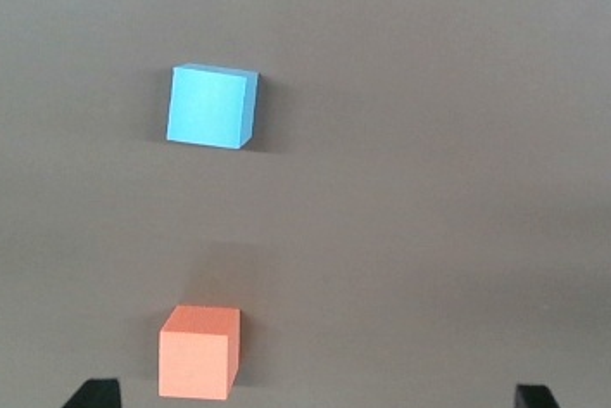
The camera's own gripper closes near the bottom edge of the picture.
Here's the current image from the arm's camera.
the blue block lateral position vs fingertips: Left 0.111m
gripper-frame vertical shift to the blue block: Up 0.056m
remaining TCP advance to the blue block: 0.387m
